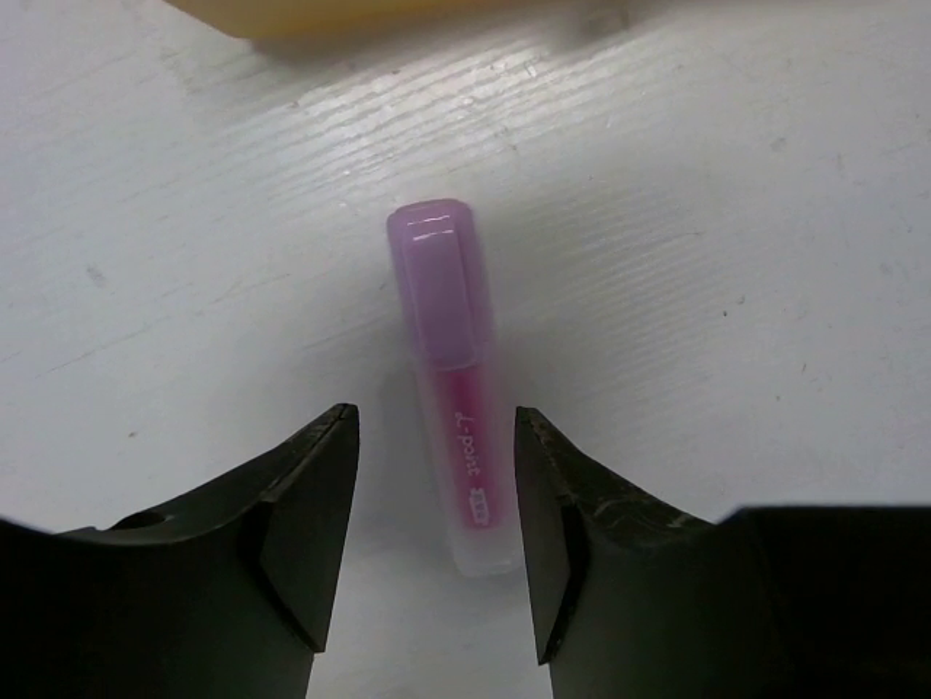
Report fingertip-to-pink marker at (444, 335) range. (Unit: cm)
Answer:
2.4 centimetres
